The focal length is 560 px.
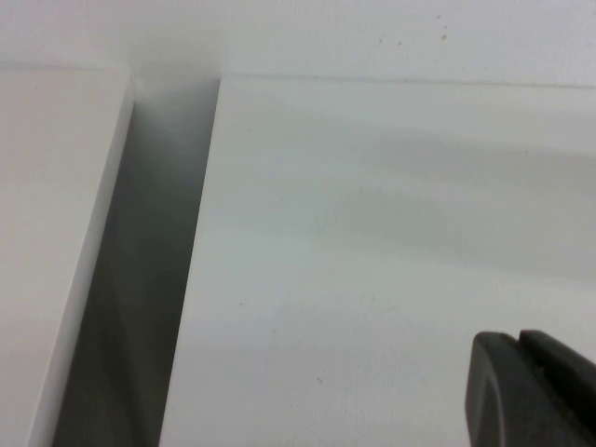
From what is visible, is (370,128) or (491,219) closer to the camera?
(491,219)

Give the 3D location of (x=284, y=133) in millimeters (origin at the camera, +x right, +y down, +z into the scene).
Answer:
(-9, -88, 509)

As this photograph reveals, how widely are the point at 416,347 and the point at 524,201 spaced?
182 mm

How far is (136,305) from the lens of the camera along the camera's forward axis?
780 mm

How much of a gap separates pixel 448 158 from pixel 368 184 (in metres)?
0.085

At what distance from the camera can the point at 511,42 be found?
577 mm

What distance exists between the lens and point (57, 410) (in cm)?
31.4

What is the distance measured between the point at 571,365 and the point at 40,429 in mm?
276

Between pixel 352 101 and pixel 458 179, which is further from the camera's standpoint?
pixel 352 101

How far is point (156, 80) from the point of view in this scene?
0.591 m

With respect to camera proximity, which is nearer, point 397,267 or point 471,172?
point 397,267

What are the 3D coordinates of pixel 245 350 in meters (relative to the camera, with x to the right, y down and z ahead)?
(-0.028, 0.069, 0.323)

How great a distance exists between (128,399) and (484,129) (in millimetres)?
512

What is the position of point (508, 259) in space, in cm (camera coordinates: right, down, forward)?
(14.8, 2.0, 39.0)

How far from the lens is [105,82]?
1.861ft

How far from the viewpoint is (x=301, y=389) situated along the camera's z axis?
0.305m

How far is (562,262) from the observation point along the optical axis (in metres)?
0.389

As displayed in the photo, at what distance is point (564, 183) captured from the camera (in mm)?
463

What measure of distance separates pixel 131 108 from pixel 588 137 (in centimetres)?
44.1

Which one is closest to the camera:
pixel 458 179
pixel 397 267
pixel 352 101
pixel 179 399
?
pixel 179 399

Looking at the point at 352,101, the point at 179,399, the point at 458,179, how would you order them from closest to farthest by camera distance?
the point at 179,399 → the point at 458,179 → the point at 352,101

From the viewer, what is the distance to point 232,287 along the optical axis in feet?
1.184

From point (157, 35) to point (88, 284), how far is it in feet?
0.956
